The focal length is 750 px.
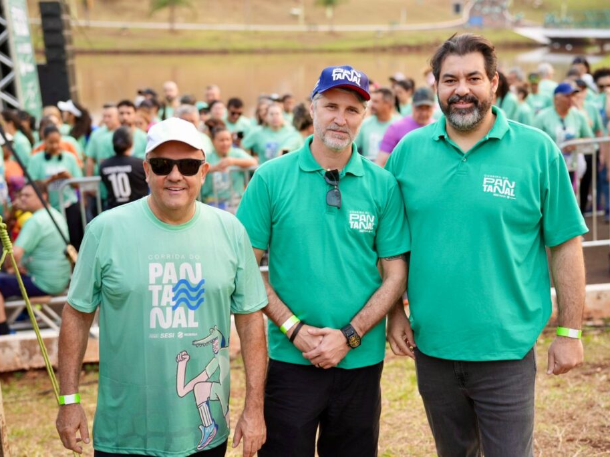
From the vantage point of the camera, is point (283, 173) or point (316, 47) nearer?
point (283, 173)

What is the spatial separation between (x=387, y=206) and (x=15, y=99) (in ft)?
39.0

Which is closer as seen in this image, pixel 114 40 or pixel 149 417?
pixel 149 417

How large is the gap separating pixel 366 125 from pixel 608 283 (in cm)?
351

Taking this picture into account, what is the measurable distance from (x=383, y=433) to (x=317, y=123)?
2.59 meters

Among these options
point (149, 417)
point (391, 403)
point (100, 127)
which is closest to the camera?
point (149, 417)

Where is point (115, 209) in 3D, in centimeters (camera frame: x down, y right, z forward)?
(-7, -74, 294)

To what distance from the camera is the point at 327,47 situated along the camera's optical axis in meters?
76.4

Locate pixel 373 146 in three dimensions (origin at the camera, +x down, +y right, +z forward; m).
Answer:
(-0.98, 0.82, 8.93)

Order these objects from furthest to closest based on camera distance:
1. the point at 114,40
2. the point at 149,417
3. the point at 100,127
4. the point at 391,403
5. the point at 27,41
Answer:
the point at 114,40, the point at 27,41, the point at 100,127, the point at 391,403, the point at 149,417

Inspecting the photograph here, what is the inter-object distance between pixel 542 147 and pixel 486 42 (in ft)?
1.66

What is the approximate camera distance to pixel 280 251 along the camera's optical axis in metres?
3.27

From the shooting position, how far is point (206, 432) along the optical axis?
295 centimetres

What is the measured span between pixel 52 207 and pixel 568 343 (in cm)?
621

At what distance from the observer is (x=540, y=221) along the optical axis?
3.23 metres

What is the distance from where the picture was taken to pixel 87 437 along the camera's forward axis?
9.61 feet

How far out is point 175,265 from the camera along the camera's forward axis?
9.39 ft

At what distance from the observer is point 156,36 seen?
79.1 meters

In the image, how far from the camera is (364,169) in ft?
10.8

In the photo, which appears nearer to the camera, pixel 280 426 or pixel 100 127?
pixel 280 426

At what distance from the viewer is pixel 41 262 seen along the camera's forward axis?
22.8 ft

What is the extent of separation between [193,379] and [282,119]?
23.7 feet

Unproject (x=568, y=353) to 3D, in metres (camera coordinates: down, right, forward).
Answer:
(0.54, 1.13, 3.18)
